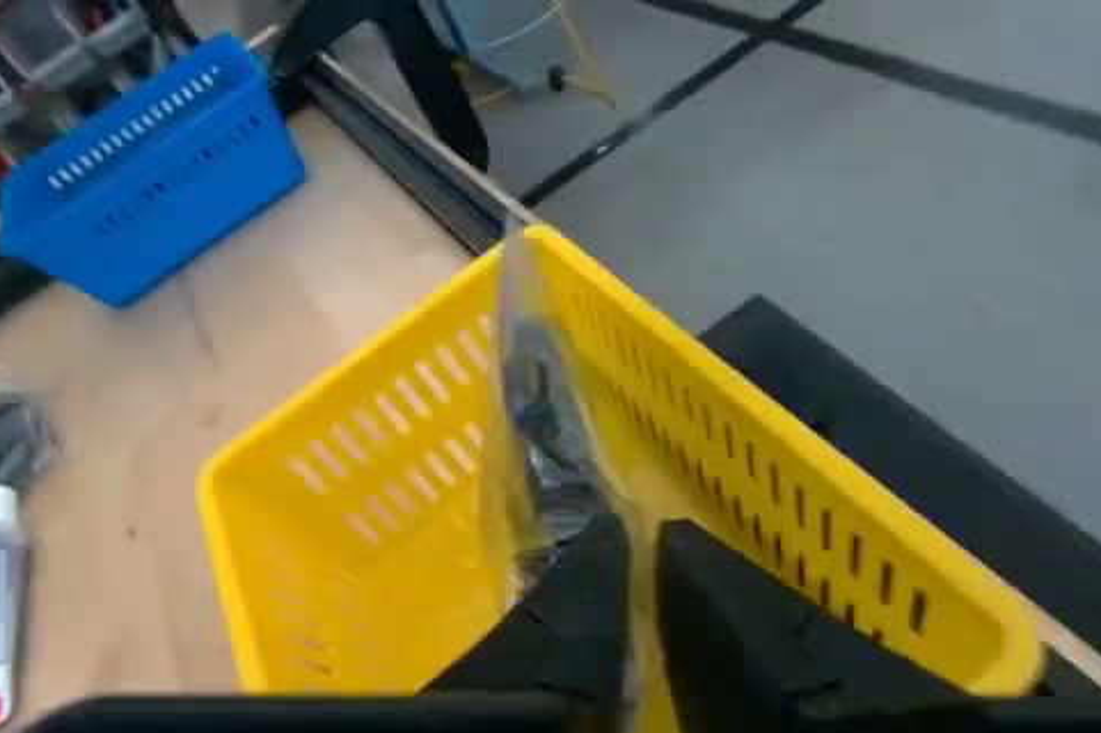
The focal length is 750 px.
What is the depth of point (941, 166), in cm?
138.5
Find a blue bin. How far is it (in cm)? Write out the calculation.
Position in the image: (177, 161)
Edge pixels: (32, 263), (273, 101)
Apparent span = sqrt((273 - 32)^2 + (263 - 101)^2) = 290 px
True span: about 13.8 cm
Distance from the camera = focal length * true span / apparent span = 750 * 13.8 / 290 = 35.7 cm
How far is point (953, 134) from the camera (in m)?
1.43
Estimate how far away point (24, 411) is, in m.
0.34
